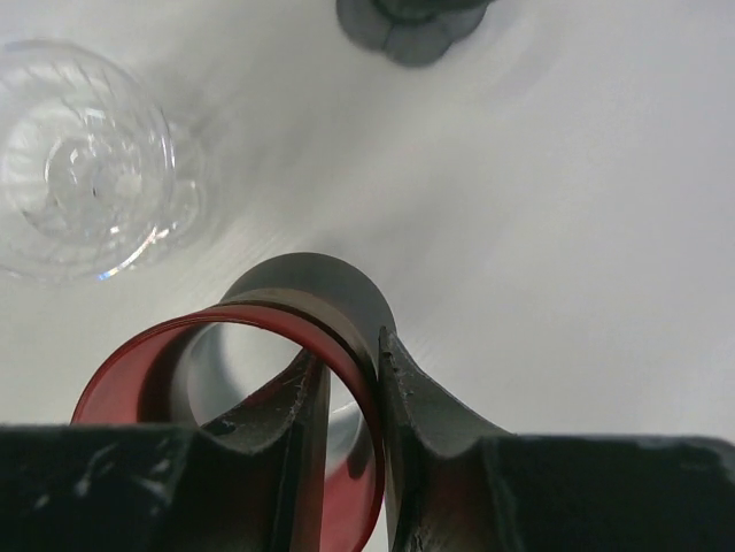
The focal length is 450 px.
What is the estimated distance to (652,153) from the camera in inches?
11.75

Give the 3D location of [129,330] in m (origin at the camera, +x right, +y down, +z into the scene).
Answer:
(-0.147, 0.031, 0.275)

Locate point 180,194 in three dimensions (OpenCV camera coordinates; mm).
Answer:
(-113, -51, 272)

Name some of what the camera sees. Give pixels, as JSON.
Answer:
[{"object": "grey cup", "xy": [311, 293]}, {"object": "clear glass dripper", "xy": [91, 155]}]

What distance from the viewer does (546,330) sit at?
0.30m

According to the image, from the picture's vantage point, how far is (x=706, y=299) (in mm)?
309

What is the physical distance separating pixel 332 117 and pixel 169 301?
15.2 centimetres

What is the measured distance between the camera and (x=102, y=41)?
262mm

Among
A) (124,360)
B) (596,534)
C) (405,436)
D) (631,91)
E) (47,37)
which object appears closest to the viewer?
(596,534)

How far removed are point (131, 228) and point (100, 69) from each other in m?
0.10

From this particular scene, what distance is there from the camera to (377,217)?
0.933ft

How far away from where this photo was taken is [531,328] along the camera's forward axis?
29.9cm

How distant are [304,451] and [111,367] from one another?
0.08 meters

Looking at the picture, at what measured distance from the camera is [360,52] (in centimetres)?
27.6

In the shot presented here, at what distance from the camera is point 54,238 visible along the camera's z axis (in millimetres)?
267

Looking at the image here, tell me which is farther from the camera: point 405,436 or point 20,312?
point 20,312

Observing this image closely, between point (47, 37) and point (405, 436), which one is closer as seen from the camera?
point (405, 436)

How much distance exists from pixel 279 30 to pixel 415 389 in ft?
0.84
